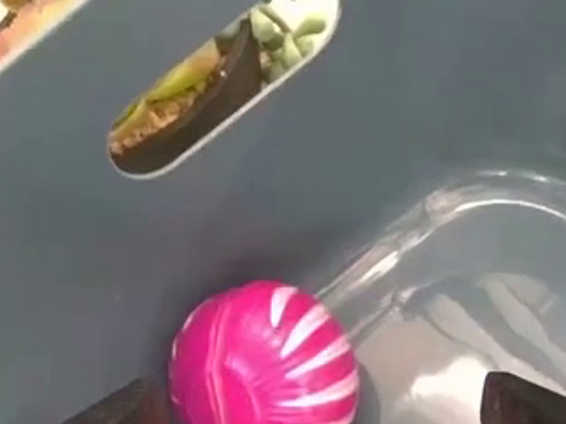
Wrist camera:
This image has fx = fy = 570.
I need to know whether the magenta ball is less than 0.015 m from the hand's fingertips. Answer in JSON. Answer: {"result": false}
